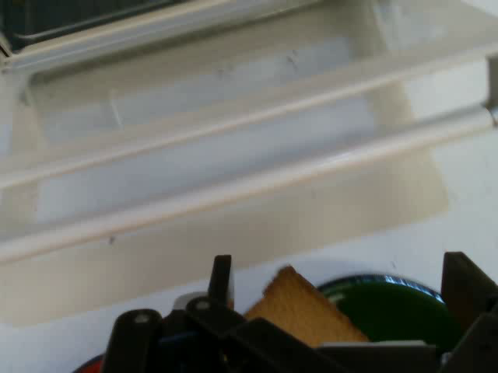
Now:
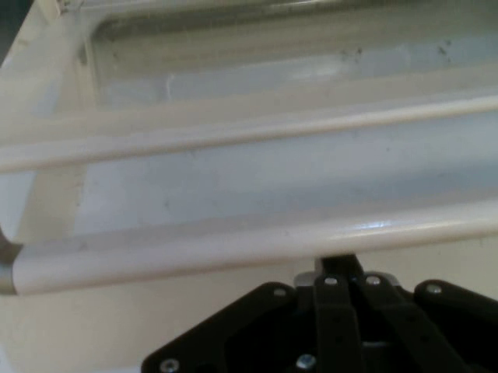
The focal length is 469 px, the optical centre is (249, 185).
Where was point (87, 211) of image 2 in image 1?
[45, 214]
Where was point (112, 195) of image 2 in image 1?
[61, 200]
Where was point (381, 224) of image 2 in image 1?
[195, 200]
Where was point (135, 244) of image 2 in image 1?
[57, 229]
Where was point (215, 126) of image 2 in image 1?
[89, 158]
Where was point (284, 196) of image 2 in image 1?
[184, 186]
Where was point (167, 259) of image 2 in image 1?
[76, 235]
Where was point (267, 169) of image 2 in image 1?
[172, 168]
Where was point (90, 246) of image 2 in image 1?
[32, 233]
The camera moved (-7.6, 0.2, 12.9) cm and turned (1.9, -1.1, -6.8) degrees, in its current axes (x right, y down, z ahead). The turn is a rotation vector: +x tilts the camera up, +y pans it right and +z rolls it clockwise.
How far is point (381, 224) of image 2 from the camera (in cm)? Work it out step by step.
Same point in image 1: (195, 200)
Lens distortion: small
With the camera's turn undone = (195, 200) rotated by (-1.9, 1.1, 6.8) degrees = (202, 210)
Disparity in x = 202 − 381 = -179 px
Pixels from centre = 202 − 249 = -47 px
Depth = (focal length × move right − pixels from centre × move ahead) ÷ disparity = (469 × (-7.6) − (-47) × 12.9) ÷ (-179) = (-3564.4 − (-606.3)) ÷ (-179) = -2958.1 ÷ (-179) = 16.5 cm
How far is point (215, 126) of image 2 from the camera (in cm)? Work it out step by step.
Same point in image 1: (89, 158)
Lens distortion: small
With the camera's turn undone = (89, 158) rotated by (-1.9, 1.1, 6.8) degrees = (103, 156)
Disparity in x = 103 − 215 = -112 px
Pixels from centre = 103 − 249 = -146 px
Depth = (focal length × move right − pixels from centre × move ahead) ÷ disparity = (469 × (-7.6) − (-146) × 12.9) ÷ (-112) = (-3564.4 − (-1883.4)) ÷ (-112) = -1681 ÷ (-112) = 15.0 cm
